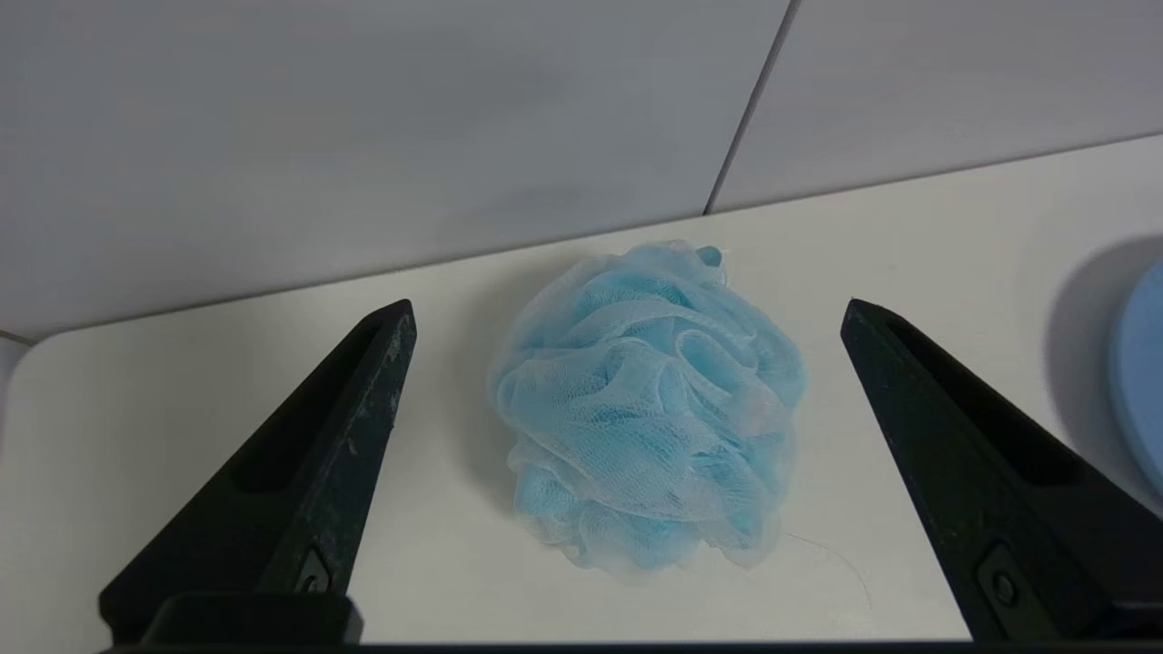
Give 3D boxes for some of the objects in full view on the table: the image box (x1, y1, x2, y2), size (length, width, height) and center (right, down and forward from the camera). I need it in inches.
- blue mesh bath sponge: [487, 242, 805, 570], [5.3, 5.0, 4.2], [1.1, 1.5, 10.6] in

